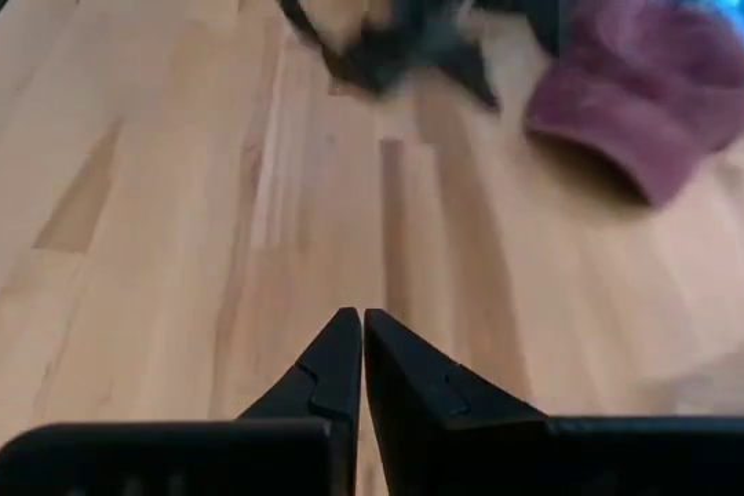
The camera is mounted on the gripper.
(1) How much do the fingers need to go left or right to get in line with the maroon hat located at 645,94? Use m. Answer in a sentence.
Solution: To be in line with the maroon hat located at 645,94, the fingertips should slide 0.25 meters right.
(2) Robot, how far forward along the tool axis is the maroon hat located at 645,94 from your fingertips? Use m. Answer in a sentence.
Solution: The approach depth from the fingertips to the maroon hat located at 645,94 is about 0.29 meters.
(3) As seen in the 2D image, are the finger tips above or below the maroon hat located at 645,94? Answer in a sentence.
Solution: In the 2D image, the finger tips are below the maroon hat located at 645,94.
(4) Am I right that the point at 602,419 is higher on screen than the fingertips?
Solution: No.
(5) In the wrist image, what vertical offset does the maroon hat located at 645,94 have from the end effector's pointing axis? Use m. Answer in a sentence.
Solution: From the hand camera's perspective, the maroon hat located at 645,94 is offset from the gripper centerline by 0.05 meters up.
